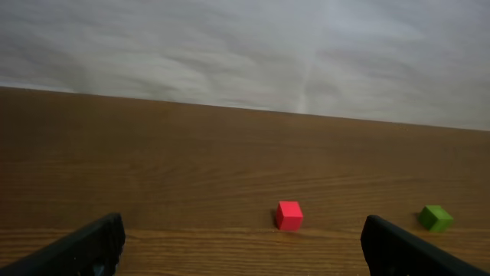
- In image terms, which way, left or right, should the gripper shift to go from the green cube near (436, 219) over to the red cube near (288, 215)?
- Left.
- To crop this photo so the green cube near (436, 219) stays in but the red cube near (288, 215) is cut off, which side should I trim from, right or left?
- Left.
